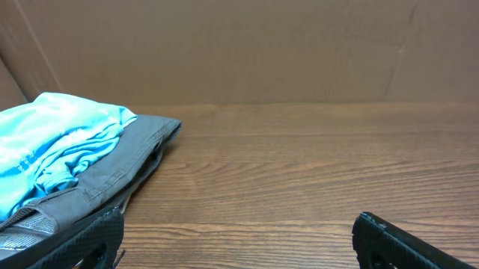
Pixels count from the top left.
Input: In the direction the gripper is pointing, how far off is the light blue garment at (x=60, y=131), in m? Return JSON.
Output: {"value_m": 0.208}
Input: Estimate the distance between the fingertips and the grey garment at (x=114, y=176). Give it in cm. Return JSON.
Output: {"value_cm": 24.4}
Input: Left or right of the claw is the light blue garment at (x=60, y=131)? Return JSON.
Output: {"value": "left"}
